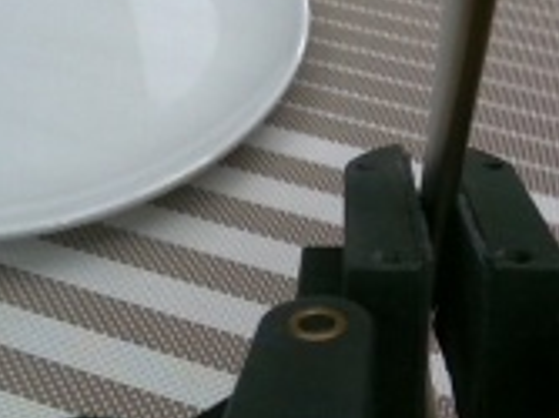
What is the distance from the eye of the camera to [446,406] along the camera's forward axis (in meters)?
0.19

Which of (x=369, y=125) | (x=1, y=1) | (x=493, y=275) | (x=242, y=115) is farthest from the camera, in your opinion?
(x=1, y=1)

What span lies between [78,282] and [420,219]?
0.16 meters

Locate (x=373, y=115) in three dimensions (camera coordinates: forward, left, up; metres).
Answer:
(0.258, -0.034, 0.034)

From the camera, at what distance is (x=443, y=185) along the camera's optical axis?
8.6 cm

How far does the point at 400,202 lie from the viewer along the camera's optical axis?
0.09 metres

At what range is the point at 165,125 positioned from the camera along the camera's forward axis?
0.25 meters

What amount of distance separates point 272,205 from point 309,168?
0.063 ft

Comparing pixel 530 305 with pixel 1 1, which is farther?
pixel 1 1

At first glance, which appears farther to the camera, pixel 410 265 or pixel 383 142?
pixel 383 142

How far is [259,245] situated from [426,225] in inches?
5.43

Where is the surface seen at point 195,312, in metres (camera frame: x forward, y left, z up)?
(0.213, 0.023, -0.029)

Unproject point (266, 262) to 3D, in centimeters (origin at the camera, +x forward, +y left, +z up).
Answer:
(22.2, 0.3, -1.6)

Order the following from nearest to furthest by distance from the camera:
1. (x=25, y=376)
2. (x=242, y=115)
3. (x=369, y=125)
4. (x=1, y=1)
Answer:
(x=25, y=376)
(x=242, y=115)
(x=369, y=125)
(x=1, y=1)

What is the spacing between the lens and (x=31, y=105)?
0.26 metres

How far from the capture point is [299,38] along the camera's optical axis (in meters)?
0.26

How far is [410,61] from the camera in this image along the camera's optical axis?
0.28 metres

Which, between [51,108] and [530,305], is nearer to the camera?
[530,305]

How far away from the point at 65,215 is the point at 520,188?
0.15 metres

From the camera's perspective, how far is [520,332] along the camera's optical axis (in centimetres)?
7.4

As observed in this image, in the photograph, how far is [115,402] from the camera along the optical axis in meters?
0.20

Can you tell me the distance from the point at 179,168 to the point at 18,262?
0.179 feet

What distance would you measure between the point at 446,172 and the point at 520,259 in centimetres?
1.5
